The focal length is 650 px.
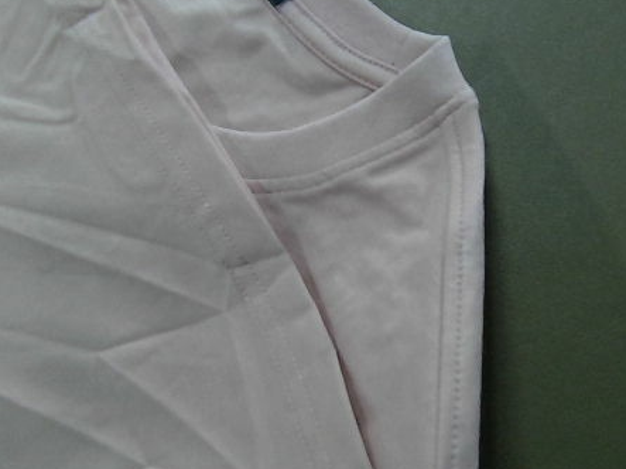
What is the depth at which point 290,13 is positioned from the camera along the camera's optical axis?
9.02 inches

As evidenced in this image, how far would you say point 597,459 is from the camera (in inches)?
7.35

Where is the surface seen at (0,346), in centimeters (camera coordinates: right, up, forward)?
(-10.9, -3.9, 23.7)

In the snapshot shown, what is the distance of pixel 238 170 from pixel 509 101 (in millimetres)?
93

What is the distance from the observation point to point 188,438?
0.709ft

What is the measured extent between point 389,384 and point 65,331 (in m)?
0.114

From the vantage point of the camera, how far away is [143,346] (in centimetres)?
22.5

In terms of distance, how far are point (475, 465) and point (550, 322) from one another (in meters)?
0.048

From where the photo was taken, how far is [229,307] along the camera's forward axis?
0.219 meters

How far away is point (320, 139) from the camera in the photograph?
22.0 cm

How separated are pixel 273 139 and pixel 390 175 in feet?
0.140

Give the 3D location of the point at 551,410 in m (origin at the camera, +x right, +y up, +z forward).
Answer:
(0.072, -0.053, 0.192)

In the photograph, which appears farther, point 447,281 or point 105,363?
point 105,363

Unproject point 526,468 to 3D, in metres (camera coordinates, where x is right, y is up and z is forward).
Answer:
(0.064, -0.070, 0.191)

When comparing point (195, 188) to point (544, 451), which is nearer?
point (544, 451)

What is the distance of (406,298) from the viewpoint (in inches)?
8.05

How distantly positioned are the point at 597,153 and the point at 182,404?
156 millimetres

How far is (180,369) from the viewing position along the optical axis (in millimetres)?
221

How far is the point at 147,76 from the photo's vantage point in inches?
9.36

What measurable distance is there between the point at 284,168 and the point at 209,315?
0.055 m

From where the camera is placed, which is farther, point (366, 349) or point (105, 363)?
point (105, 363)
